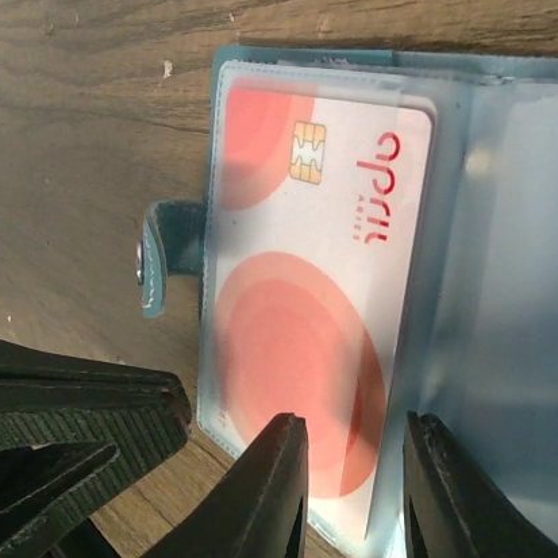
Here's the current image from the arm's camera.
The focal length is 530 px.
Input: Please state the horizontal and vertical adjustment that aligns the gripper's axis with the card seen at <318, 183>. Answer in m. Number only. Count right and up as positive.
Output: -0.007, 0.041
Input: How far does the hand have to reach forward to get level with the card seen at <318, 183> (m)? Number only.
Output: 0.026
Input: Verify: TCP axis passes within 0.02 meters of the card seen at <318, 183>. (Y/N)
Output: N.
